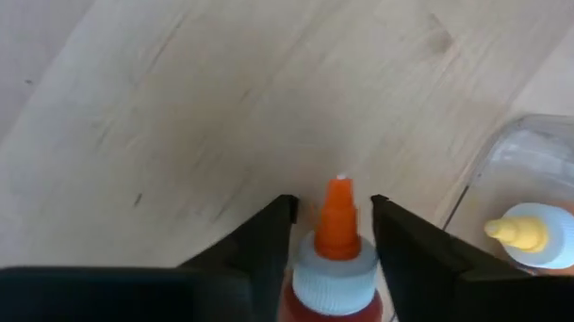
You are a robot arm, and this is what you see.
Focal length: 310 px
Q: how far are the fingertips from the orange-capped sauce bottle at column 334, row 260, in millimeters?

23 millimeters

